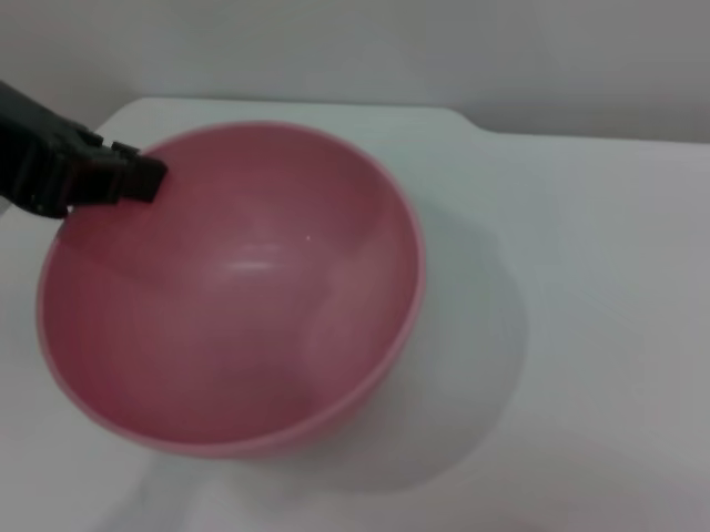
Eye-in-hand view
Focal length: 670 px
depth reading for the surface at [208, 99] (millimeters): 638
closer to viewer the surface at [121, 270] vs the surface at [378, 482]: surface at [378, 482]
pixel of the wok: Can't see any wok
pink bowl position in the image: [234, 300]
